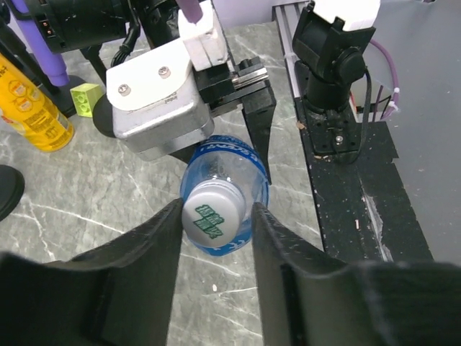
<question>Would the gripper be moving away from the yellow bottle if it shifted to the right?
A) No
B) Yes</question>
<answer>B</answer>
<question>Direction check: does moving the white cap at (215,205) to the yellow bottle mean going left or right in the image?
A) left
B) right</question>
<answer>A</answer>
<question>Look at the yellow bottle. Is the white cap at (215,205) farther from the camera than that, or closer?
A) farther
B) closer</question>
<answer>B</answer>
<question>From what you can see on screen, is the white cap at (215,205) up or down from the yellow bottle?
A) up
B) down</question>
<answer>B</answer>
